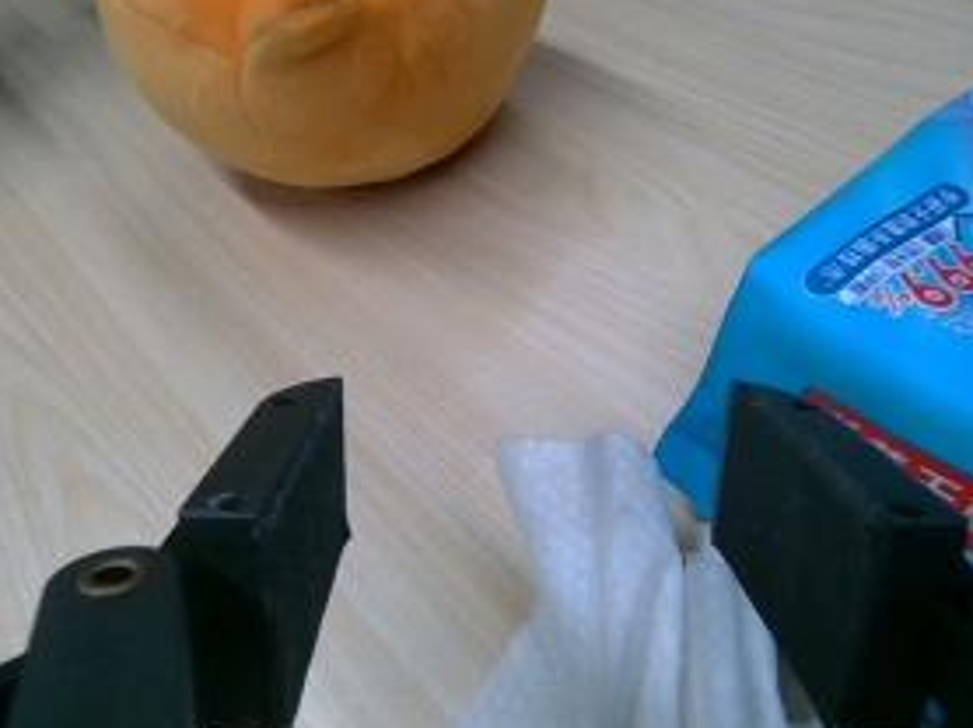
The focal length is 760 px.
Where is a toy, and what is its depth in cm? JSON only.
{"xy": [327, 68], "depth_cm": 20.0}
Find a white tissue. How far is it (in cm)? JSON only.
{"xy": [624, 705], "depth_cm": 13.1}
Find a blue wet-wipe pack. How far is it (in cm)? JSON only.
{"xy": [971, 302], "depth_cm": 11.7}
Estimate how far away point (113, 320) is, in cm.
24.6
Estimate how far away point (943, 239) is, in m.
0.13
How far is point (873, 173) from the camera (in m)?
0.14
